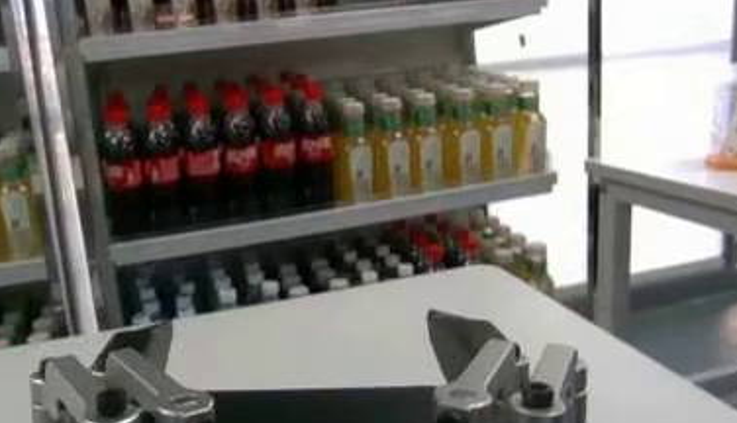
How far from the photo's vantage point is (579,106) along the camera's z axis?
1.960m

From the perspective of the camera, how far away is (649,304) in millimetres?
2336

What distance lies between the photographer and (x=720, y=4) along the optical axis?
2156 millimetres

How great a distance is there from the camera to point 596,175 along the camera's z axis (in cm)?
118.8

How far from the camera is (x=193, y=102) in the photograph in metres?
1.128

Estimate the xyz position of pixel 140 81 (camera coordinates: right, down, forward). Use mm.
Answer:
(-499, -284, 1361)

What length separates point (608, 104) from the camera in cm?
209.3

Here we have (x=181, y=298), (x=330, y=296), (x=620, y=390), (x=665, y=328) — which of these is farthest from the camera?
(x=665, y=328)

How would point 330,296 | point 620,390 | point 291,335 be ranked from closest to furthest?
point 620,390 → point 291,335 → point 330,296

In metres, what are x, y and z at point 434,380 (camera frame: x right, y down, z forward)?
(0.048, 0.129, 0.510)

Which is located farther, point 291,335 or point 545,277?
point 545,277

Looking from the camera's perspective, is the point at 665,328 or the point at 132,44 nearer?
the point at 132,44

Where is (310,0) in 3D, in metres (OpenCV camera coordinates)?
(-0.108, -0.385, 1.173)

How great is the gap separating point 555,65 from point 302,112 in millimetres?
994

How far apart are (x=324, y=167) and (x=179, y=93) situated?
0.413m

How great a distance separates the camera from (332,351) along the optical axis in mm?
558

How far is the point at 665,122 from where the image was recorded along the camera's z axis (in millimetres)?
2199

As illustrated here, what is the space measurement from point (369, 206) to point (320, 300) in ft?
1.884

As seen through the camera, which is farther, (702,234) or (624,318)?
(702,234)

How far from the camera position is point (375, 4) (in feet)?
3.975

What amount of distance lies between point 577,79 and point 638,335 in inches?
32.57

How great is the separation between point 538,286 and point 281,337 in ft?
2.975

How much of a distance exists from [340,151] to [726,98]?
62.7 centimetres
